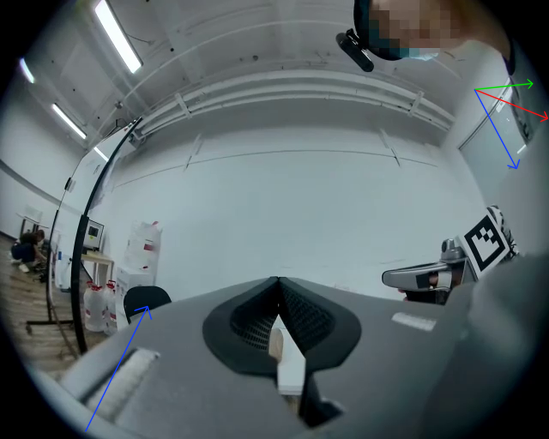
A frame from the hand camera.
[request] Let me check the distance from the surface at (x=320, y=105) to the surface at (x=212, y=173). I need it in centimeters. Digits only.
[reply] 185.8
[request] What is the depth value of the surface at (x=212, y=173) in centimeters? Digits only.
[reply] 121.2
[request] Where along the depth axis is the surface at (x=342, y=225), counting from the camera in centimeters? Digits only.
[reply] 90.8
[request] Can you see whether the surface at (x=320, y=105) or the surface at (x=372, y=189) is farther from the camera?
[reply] surface at (x=320, y=105)
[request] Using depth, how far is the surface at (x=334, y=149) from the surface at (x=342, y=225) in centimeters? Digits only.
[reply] 80.8
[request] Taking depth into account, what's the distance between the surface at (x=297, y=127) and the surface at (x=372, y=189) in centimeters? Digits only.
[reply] 112.0
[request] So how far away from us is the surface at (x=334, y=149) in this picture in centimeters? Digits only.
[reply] 116.4
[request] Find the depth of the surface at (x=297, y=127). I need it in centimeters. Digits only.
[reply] 138.3
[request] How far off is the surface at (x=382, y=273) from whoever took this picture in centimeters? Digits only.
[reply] 74.5
